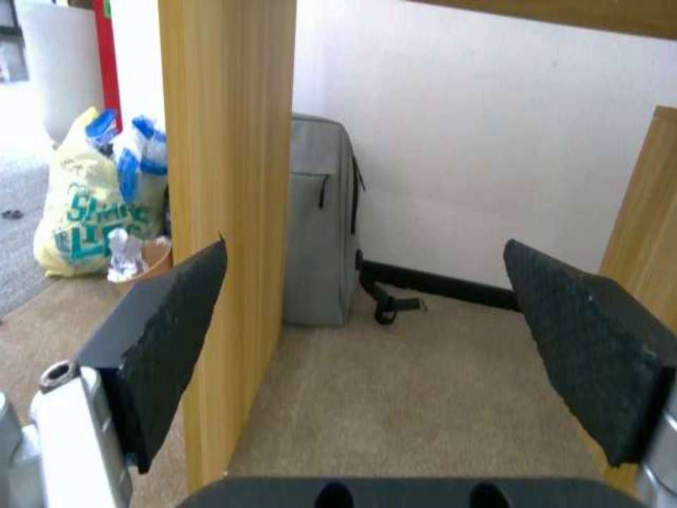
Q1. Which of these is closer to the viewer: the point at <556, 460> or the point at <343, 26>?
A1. point at <556, 460>

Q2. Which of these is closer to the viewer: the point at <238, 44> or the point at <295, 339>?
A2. point at <238, 44>

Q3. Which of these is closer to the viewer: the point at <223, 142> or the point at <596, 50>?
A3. point at <223, 142>

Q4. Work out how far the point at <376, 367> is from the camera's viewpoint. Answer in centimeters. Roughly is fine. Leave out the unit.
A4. 77

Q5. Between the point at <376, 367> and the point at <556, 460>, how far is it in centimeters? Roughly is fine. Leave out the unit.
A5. 36

